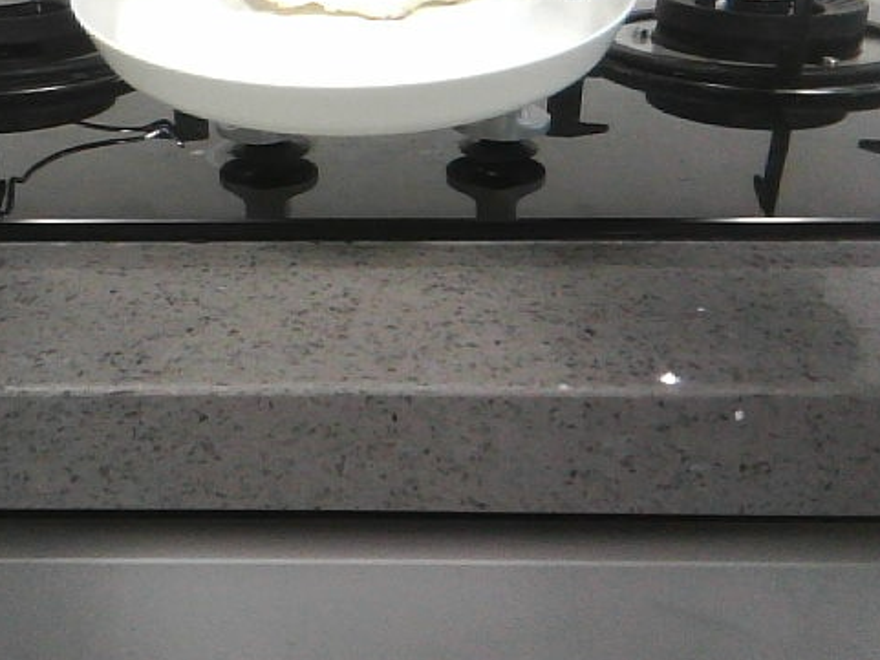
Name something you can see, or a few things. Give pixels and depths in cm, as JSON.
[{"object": "black glass gas cooktop", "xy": [644, 181], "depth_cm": 48.6}]
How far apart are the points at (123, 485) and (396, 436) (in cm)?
7.5
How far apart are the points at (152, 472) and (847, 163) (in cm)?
79.0
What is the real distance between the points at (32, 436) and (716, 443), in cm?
17.9
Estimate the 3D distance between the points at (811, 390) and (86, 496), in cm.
19.3
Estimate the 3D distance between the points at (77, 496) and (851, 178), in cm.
80.7
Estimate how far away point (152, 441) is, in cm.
23.7
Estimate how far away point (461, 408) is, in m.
0.23
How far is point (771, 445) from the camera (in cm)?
23.4
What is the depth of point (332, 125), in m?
0.24
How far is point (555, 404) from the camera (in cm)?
23.1
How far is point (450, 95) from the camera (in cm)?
23.3
